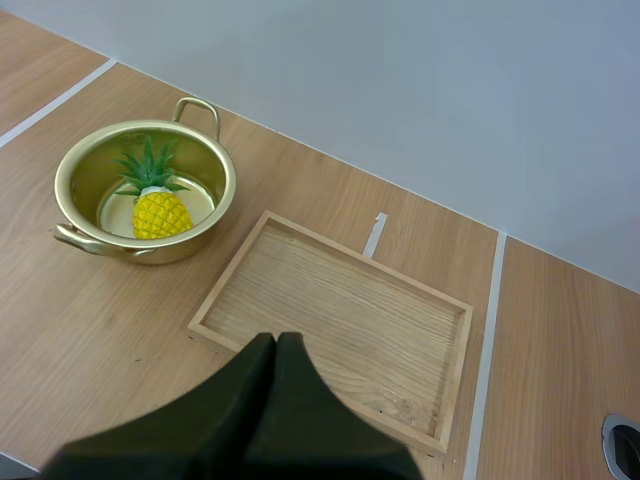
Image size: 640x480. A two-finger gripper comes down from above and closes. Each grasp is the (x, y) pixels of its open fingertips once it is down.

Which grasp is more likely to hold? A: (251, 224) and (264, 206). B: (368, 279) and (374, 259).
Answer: B

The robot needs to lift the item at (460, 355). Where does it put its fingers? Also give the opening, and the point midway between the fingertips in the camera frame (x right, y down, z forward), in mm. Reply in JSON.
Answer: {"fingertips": [[358, 281], [374, 254]], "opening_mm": 43, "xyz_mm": [51, 27, 445]}

